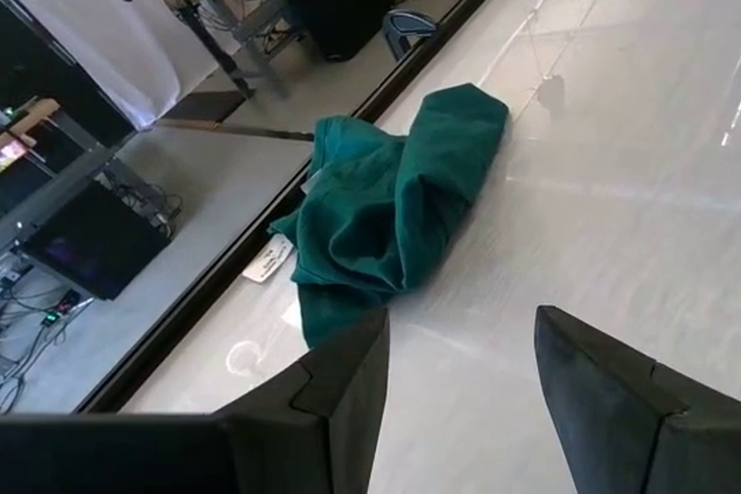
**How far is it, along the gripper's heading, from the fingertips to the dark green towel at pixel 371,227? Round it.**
The forward distance from the fingertips along the gripper's pointing direction to the dark green towel at pixel 371,227 is 0.19 m.

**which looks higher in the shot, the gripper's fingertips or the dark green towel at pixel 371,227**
The dark green towel at pixel 371,227 is higher in the shot.

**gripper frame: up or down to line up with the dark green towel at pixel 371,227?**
In the gripper's own frame, pointing straight at the dark green towel at pixel 371,227 requires the gripper to move down.

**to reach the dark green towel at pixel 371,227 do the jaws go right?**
No

